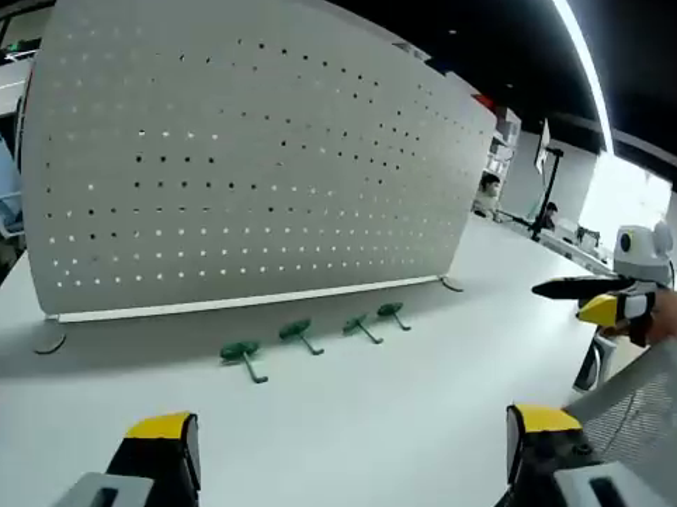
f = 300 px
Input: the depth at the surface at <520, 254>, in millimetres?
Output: 1137 millimetres
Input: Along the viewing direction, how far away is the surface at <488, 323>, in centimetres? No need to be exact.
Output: 47 centimetres
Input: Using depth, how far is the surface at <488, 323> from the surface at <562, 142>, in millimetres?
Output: 5741 millimetres
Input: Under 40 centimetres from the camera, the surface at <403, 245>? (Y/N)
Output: N
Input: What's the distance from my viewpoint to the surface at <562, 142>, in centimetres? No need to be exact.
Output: 408 centimetres
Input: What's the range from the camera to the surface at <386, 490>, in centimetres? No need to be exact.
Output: 17 centimetres
